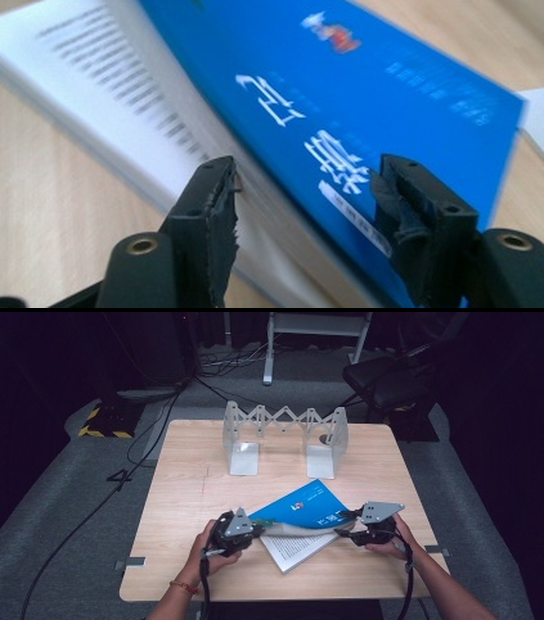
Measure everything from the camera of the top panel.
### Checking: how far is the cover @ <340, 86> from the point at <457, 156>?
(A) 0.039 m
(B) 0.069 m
B

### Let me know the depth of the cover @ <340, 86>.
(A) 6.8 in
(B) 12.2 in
A

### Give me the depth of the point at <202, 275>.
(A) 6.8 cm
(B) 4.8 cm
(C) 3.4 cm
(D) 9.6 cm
A

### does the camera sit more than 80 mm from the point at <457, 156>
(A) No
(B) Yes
B

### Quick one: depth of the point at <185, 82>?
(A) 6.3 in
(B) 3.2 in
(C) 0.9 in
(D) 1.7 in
A

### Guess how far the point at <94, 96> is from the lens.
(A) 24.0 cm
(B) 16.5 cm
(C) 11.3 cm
B

